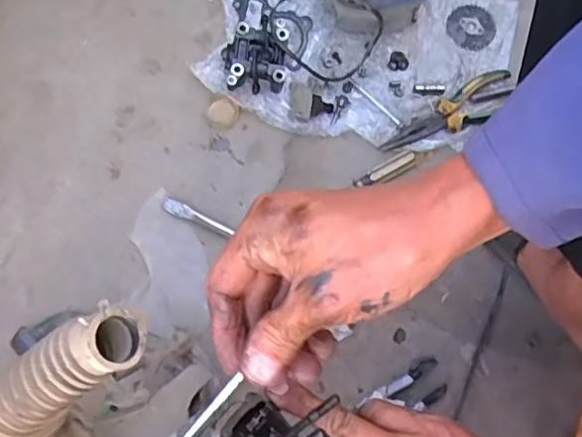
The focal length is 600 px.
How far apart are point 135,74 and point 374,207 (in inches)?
20.15

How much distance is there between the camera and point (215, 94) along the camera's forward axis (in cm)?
70.0

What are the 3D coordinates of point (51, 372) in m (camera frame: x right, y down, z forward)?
(-0.132, 0.085, 0.330)

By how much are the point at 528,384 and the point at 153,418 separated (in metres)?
0.438

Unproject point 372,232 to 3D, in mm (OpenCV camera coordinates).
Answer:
(37, 7, 271)

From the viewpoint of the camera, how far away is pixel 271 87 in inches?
27.84

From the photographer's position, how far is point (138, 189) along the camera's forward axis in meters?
0.686

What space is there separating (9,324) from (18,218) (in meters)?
0.116

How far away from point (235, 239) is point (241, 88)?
42.9cm

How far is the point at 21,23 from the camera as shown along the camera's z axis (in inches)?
27.64

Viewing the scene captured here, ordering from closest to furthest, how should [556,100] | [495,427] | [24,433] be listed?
[556,100] → [24,433] → [495,427]

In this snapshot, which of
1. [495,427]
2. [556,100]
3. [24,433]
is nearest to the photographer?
[556,100]

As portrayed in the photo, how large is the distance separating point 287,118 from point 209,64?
11.3 cm

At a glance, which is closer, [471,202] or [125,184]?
[471,202]

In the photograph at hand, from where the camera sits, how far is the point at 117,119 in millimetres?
697

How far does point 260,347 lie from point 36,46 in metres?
0.552

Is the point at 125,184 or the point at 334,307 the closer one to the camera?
the point at 334,307

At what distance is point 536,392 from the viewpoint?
26.66 inches

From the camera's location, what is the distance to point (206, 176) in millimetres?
696

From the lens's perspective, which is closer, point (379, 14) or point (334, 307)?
point (334, 307)

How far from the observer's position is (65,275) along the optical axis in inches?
25.81

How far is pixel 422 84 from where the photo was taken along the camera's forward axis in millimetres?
733

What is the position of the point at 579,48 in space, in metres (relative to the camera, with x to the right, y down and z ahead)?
(0.130, -0.077, 0.270)
